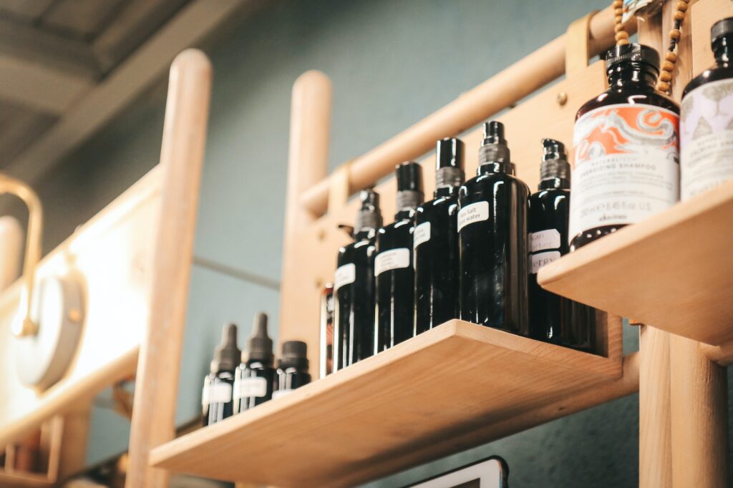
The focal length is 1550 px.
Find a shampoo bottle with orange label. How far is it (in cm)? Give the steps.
Pixel: (623, 149)
Opposite edges: (606, 235), (644, 46)
Size in the image = √((644 − 606)² + (235 − 46)²) = 193 px
True size ≈ 15.0 cm
Distance from the camera = focal length × true size ÷ size in the image = 1550 × 15.0 ÷ 193 = 120.5 cm
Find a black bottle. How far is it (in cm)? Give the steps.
Pixel: (550, 249)
Opposite edges: (546, 139), (560, 344)
Size in the image = √((560 − 546)² + (344 − 139)²) = 205 px
True size ≈ 18.2 cm
Distance from the camera = focal length × true size ÷ size in the image = 1550 × 18.2 ÷ 205 = 137.6 cm
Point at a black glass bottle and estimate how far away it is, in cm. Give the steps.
Pixel: (493, 240)
Opposite edges: (492, 122), (496, 328)
Size in the image = √((496 − 492)² + (328 − 122)²) = 206 px
True size ≈ 18.0 cm
Distance from the camera = focal length × true size ÷ size in the image = 1550 × 18.0 ÷ 206 = 135.4 cm
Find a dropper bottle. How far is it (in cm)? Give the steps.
Pixel: (221, 378)
Opposite edges: (212, 423), (232, 324)
Size in the image = √((232 − 212)² + (423 − 324)²) = 101 px
True size ≈ 11.0 cm
Distance from the camera = focal length × true size ÷ size in the image = 1550 × 11.0 ÷ 101 = 168.8 cm
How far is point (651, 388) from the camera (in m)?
1.302
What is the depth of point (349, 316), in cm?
153.5
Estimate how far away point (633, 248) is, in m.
1.129
